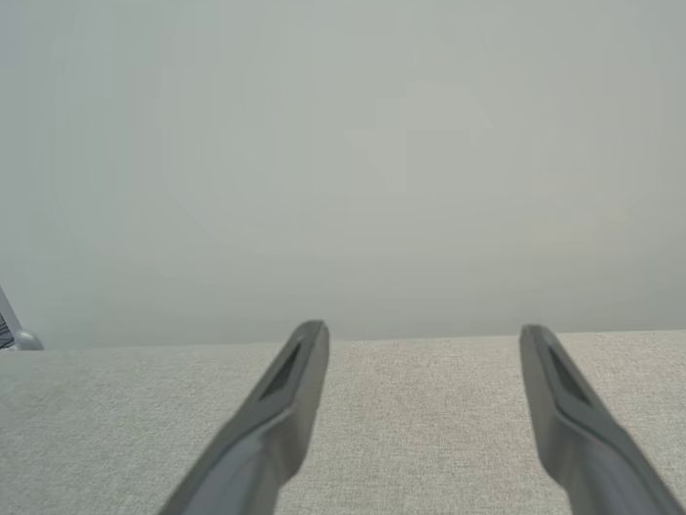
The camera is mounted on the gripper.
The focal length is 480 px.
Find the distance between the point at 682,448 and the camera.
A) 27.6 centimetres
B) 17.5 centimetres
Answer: A) 27.6 centimetres
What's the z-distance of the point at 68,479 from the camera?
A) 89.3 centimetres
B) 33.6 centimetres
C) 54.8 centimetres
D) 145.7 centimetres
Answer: B) 33.6 centimetres
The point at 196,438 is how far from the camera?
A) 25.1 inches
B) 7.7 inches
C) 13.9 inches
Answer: C) 13.9 inches
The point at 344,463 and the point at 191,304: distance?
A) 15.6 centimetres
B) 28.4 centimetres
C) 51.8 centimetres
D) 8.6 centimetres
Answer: C) 51.8 centimetres
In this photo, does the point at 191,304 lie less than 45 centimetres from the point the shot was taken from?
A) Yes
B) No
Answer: B) No
